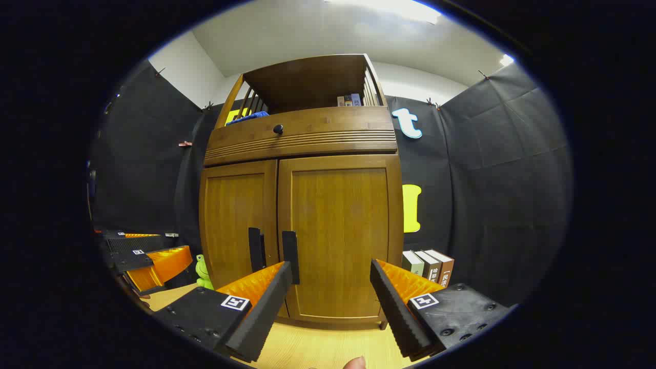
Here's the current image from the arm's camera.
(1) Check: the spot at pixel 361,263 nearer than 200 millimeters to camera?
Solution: No.
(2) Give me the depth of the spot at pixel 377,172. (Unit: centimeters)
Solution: The camera is 35.0 centimeters from the spot at pixel 377,172.
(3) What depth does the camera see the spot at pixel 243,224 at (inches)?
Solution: 14.7 inches.
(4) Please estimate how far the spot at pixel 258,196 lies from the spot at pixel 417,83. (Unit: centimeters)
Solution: Estimated: 181.7 centimeters.
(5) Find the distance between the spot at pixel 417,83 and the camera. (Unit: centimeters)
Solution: I'd estimate 116.5 centimeters.
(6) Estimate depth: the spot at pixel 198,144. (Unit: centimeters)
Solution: The depth is 87.4 centimeters.
